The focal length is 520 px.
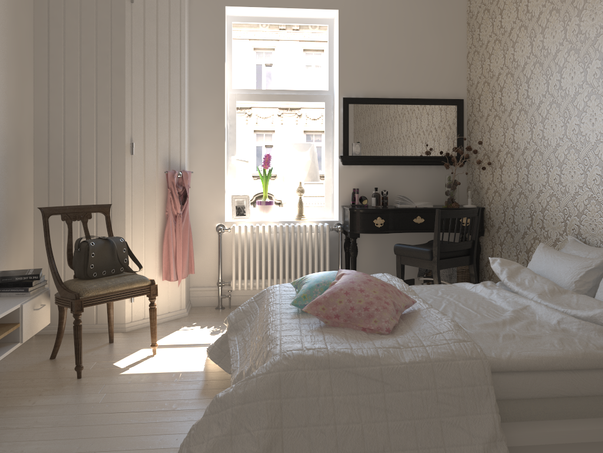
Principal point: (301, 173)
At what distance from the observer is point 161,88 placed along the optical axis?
383cm

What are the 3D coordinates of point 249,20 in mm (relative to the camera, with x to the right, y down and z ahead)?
(-455, -1356, 4591)

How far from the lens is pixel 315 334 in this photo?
74.1 inches

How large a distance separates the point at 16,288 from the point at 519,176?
3.20 metres

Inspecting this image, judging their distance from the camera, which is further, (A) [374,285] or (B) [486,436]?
(A) [374,285]

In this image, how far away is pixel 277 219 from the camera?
4494mm

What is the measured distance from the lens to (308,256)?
4252mm

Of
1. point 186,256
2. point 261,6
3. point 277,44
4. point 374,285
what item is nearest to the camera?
point 374,285

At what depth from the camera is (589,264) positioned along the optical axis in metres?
2.45

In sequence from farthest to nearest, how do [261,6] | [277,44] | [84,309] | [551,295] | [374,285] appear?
[277,44] > [261,6] > [84,309] > [551,295] > [374,285]

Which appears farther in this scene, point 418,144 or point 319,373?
point 418,144

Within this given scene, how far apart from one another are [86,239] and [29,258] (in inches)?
20.3

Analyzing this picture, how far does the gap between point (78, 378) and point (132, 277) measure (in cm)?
60

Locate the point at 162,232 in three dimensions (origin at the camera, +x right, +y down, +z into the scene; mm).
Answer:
(-1027, 427, 3830)

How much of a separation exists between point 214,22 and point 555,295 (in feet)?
10.6

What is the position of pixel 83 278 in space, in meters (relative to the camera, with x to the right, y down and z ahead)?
(-1.24, 0.60, 2.96)

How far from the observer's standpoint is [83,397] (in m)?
2.54

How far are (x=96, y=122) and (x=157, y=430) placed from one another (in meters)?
2.14

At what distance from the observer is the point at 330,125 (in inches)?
183

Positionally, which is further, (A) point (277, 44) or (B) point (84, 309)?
(A) point (277, 44)

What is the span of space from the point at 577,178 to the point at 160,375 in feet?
8.47

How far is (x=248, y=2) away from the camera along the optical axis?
432 cm

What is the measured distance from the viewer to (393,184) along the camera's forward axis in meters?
4.45
